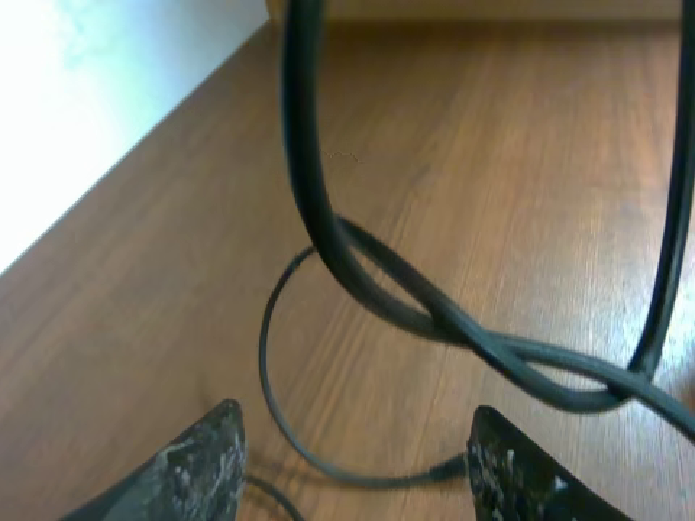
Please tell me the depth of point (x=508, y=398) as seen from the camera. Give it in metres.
The camera depth at point (x=508, y=398) is 0.344 metres.
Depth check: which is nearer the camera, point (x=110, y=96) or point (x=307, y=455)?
Between point (x=110, y=96) and point (x=307, y=455), the one more in the foreground is point (x=307, y=455).
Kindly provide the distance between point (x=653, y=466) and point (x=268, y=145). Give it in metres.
Straight-line distance, point (x=653, y=466) to point (x=268, y=145): 0.537 metres.
